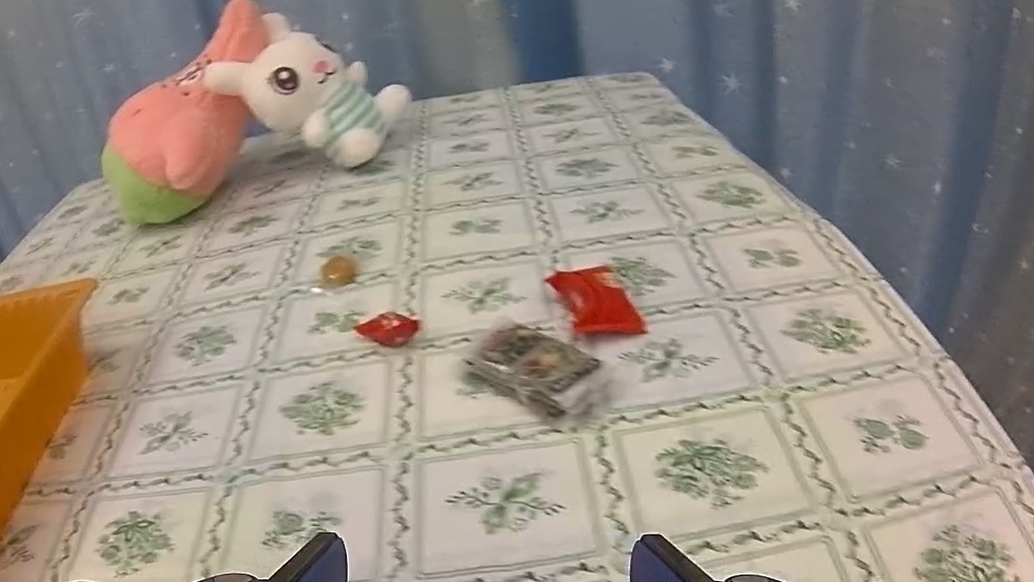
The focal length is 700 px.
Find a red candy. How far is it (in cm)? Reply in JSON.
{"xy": [389, 327], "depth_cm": 43.0}
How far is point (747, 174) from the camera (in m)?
0.546
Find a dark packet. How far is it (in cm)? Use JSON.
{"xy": [533, 370], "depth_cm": 37.1}
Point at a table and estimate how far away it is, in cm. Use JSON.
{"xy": [957, 443], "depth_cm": 30.6}
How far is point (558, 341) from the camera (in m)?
0.391
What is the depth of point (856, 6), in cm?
71.5
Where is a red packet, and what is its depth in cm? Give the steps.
Pixel: (596, 302)
Opposite edges: (570, 320), (623, 288)
Span in the image = √((623 − 570)² + (320 − 288)²) = 62 px
Real span ≈ 3.9 cm
Depth = focal length × real span ÷ span in the image = 700 × 3.9 ÷ 62 = 44.0 cm
